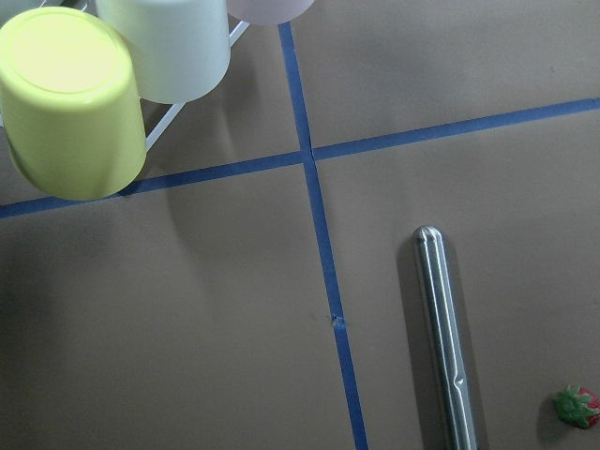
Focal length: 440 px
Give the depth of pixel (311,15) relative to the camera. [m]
approx. 0.344 metres

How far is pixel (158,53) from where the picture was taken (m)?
approx. 0.222 metres

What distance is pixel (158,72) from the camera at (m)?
approx. 0.233 metres

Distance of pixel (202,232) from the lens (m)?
approx. 0.344 metres

